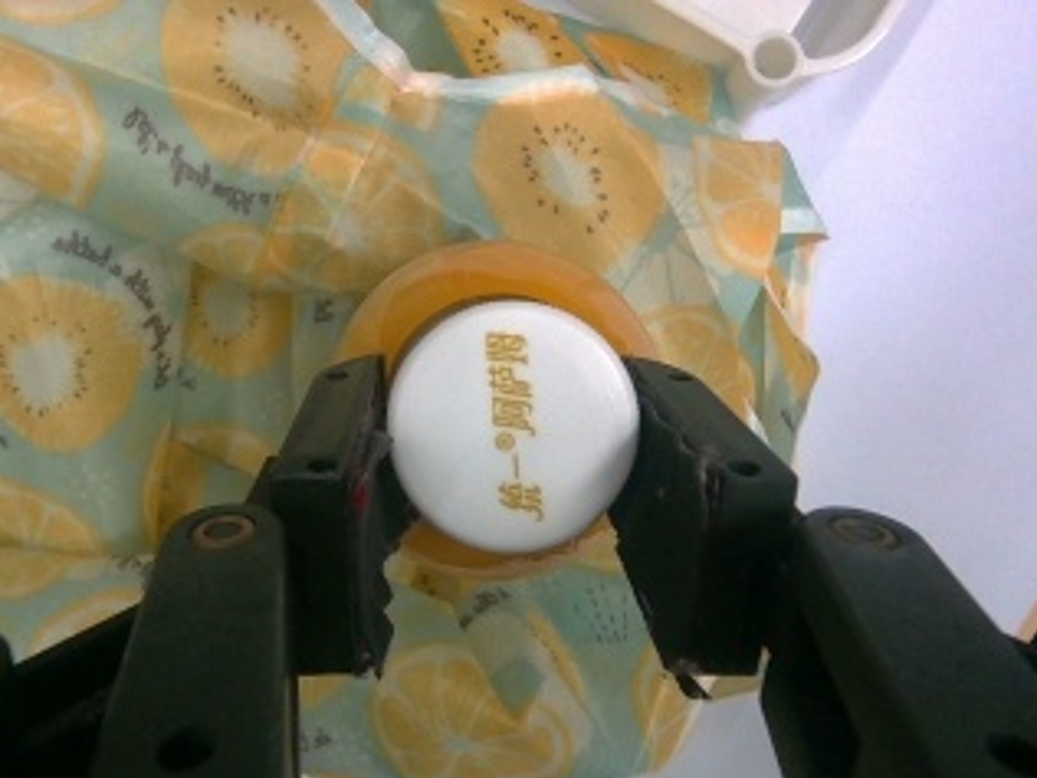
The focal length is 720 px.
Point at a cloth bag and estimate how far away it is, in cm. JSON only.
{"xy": [100, 195], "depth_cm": 16.5}
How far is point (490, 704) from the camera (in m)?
0.156
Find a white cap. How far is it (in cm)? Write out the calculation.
Position in the image: (510, 398)
Edges: (513, 303), (513, 553)
Span in pixels = 553 - 303 = 250 px
Actual span ≈ 3.3 cm
Depth = focal length · actual span / span in pixels = 720 · 3.3 / 250 = 9.5 cm
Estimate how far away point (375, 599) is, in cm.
8.6
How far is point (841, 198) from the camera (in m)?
0.242
